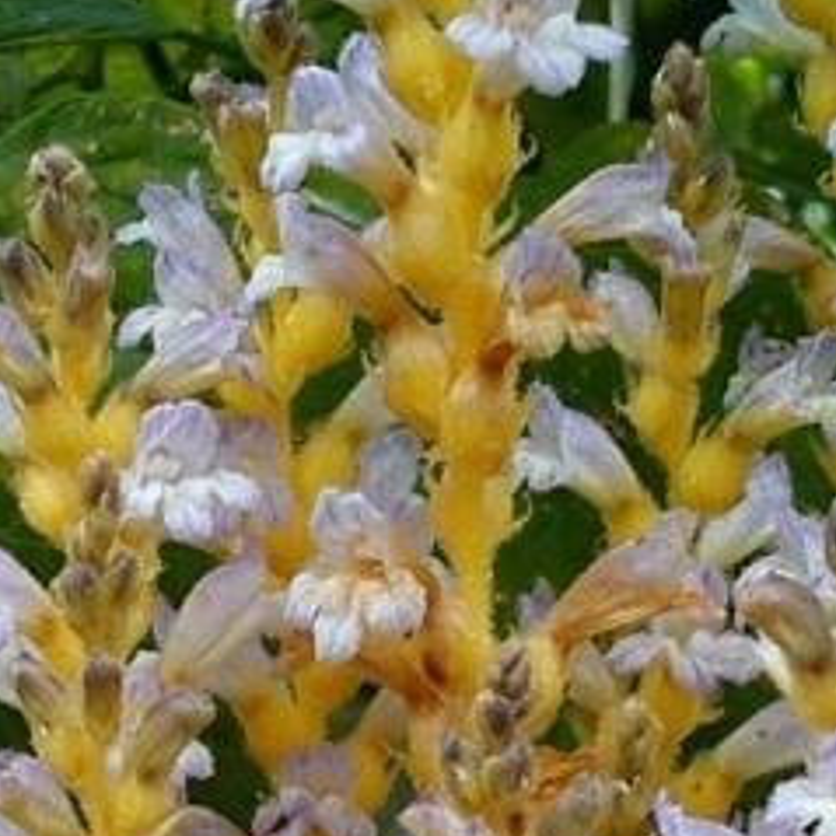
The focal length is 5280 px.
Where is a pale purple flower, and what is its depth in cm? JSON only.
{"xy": [365, 557], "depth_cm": 40.3}
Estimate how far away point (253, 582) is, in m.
0.408
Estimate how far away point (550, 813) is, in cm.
38.6
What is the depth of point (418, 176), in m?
0.405
